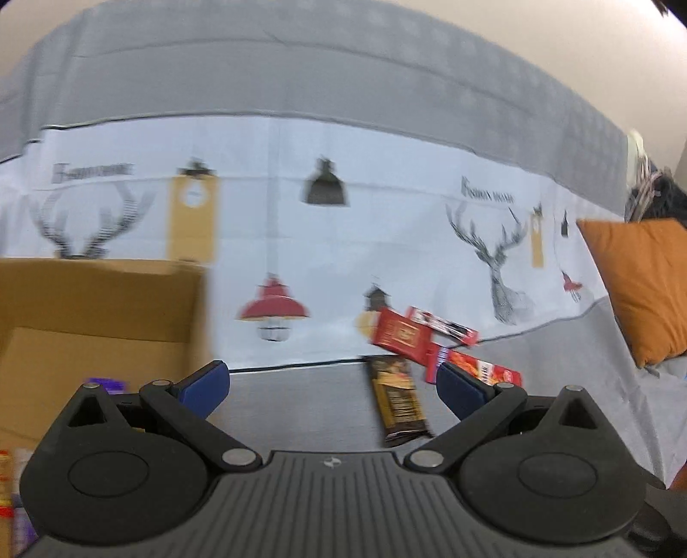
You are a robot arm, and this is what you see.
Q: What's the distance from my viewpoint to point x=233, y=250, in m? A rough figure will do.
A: Approximately 0.34 m.
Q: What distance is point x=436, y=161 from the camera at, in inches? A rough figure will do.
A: Approximately 17 in.
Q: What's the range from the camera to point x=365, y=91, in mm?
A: Approximately 386 mm.
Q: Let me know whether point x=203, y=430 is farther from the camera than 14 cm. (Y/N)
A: N.
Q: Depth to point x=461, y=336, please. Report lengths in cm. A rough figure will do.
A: Approximately 39 cm.
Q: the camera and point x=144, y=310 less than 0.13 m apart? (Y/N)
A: N.
